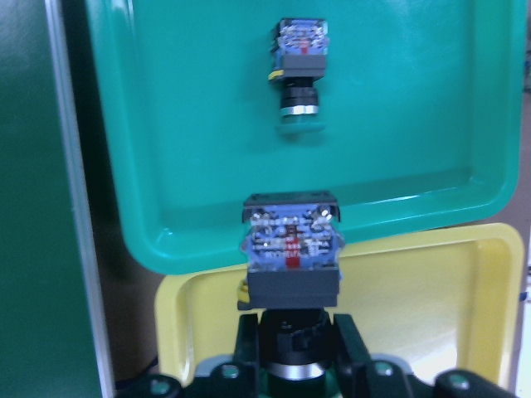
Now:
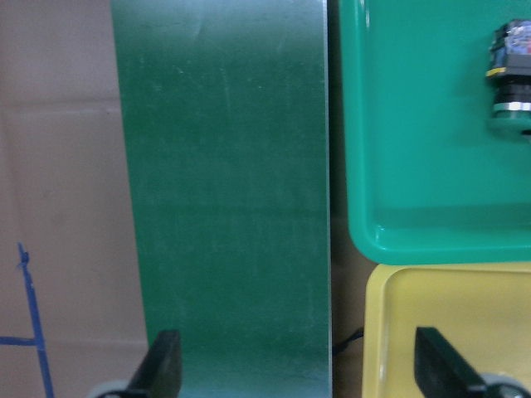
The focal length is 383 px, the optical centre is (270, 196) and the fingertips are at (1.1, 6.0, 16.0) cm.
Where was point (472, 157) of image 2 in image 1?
[265, 161]
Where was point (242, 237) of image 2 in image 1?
out of view
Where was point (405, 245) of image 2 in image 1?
[193, 248]
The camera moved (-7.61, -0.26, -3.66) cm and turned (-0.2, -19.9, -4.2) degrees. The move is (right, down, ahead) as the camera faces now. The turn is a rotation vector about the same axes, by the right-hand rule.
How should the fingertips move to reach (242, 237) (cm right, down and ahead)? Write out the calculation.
Same point in image 1: out of view, so can't triangulate
Depth by eye ≈ 28.9 cm
Right of the camera = (x - centre x) · depth / focal length = (242 - 270) · 28.9 / 383 = -2.1 cm
Down from the camera = (y - centre y) · depth / focal length = (237 - 196) · 28.9 / 383 = 3.1 cm
Offset = (right, down, depth) - fingertips = (-2.1, 3.1, 28.9) - (1.1, 6.0, 16.0) = (-3.2, -2.9, 12.9) cm
Between the fingers? no
